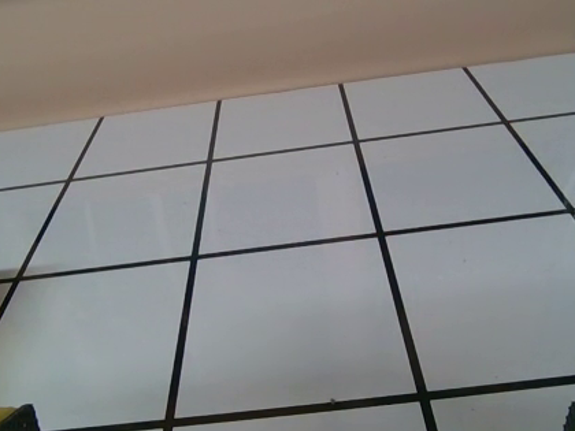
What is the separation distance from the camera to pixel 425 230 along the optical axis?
11.18 inches

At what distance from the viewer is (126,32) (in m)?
0.45

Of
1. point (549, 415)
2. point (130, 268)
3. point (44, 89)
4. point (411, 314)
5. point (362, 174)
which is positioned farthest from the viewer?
point (44, 89)

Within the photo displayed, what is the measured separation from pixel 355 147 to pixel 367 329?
0.16m

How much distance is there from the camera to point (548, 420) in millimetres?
190

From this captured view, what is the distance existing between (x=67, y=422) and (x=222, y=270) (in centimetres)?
10.1

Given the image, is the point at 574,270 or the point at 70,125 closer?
the point at 574,270

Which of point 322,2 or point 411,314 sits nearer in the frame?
point 411,314

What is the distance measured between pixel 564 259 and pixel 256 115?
24.6cm

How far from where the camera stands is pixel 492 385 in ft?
0.67

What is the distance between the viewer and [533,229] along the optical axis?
27.3 cm

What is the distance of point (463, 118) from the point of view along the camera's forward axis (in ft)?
1.23

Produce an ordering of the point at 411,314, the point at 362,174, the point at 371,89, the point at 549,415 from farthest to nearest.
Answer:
1. the point at 371,89
2. the point at 362,174
3. the point at 411,314
4. the point at 549,415

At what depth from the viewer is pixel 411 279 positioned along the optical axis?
0.26 m

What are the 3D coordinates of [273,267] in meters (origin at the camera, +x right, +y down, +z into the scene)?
(-0.007, 0.027, 0.275)

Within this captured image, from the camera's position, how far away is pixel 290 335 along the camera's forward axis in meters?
0.24

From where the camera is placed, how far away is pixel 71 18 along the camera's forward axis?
1.460 feet

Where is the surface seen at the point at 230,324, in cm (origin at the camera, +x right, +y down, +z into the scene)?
(-2.6, 5.0, 24.8)

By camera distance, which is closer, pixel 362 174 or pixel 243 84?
pixel 362 174

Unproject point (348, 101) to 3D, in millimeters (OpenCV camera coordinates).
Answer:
(47, -87, 416)

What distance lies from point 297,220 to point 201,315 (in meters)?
0.08

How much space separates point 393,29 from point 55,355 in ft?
1.19

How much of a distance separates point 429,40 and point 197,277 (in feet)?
1.01
